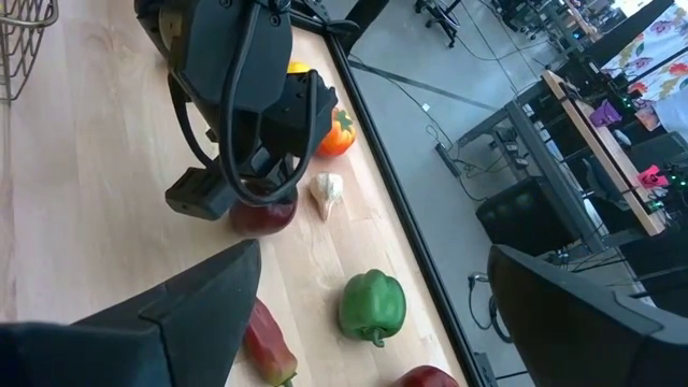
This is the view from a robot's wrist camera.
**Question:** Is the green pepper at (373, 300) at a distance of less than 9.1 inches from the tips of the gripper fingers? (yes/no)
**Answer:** no

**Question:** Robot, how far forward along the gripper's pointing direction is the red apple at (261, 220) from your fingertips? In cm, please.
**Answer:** Estimated 23.9 centimeters.

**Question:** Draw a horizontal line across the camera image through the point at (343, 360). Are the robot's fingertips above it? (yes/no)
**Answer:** Yes.

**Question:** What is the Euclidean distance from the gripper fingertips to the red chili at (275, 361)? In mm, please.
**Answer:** Something like 281 millimeters.

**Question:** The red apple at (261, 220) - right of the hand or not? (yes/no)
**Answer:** no

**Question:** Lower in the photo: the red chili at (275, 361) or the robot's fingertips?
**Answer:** In the photo, the red chili at (275, 361) appears lower than the robot's fingertips.

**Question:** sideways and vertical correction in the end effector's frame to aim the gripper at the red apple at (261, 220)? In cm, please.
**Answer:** To center the red apple at (261, 220) on the tool axis, the gripper moves 10.2 centimeters to the left and 9.9 centimeters down.

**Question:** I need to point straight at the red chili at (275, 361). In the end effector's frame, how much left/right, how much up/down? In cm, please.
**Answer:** The alignment correction needed for the red chili at (275, 361) in the gripper's own frame is 8.1 centimeters to the left and 21.4 centimeters down.

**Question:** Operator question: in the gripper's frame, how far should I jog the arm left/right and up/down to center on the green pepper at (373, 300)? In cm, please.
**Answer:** Move 1.9 centimeters to the right and 20.1 centimeters down.

